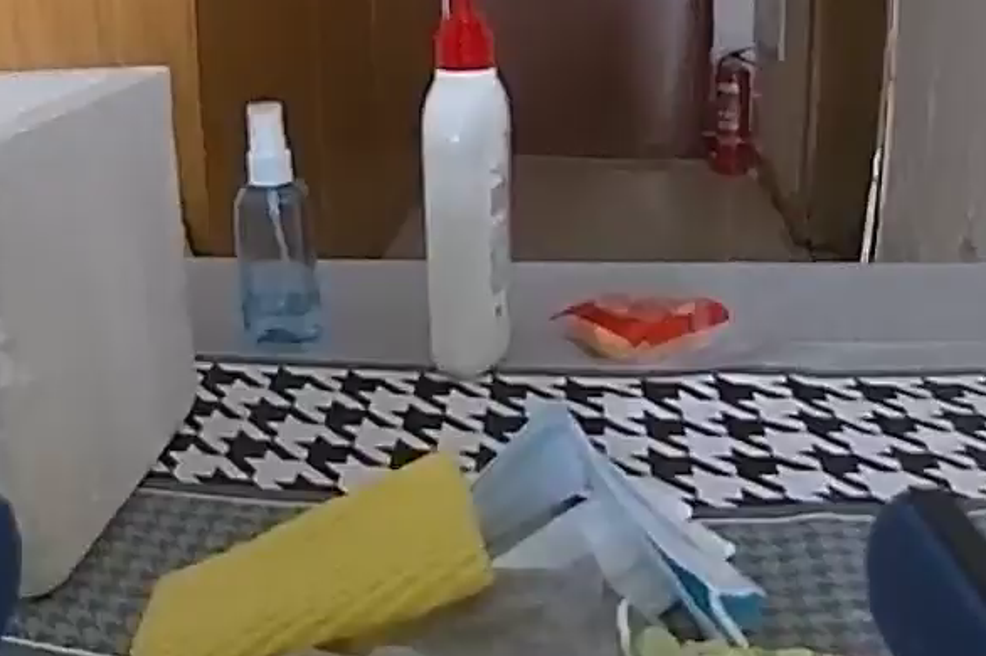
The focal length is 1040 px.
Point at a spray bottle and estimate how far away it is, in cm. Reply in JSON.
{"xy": [276, 239], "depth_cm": 53.2}
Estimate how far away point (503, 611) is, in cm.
28.5
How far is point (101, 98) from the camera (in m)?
0.371
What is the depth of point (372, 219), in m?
2.816
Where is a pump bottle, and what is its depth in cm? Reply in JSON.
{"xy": [466, 214], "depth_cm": 48.3}
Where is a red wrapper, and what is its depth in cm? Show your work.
Pixel: (643, 323)
Opposite edges: (567, 328), (720, 328)
Span in pixels = 720 - 567 = 153 px
Real span ≈ 7.8 cm
Depth = focal length × real span / span in pixels = 1040 × 7.8 / 153 = 53.0 cm
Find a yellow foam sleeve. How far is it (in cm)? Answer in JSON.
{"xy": [315, 576], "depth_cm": 29.1}
